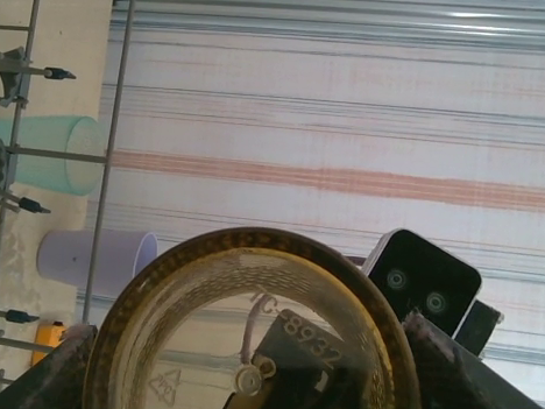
Q1. Let me know the depth of pixel (x=28, y=46). In centimeters, please. Tell me briefly.
A1. Approximately 34.3 centimetres.

Q2. What's the distance from my viewpoint to pixel (x=28, y=221) in centimeters? Answer in a sentence.
A2. I'd say 50.4 centimetres.

Q3. how about pixel (x=216, y=159), is it farther than 30 centimetres from the camera
(Y/N)
A3. Y

Q4. What's the distance to the green cup at (x=54, y=134) from the camera position in centimeters? Tell me briefly.
A4. Maybe 38.9 centimetres.

Q5. What depth does the camera see pixel (x=295, y=382) at in centimeters? Tell me briefly.
A5. Depth: 9.5 centimetres.

Q6. For this image, determine the depth of pixel (x=353, y=404). In centimeters, please. Tell me briefly.
A6. Depth: 9.1 centimetres.

Q7. What depth would a depth sensor at the camera report for pixel (x=486, y=153) in centimeters? Tell me briefly.
A7. Looks like 68.7 centimetres.

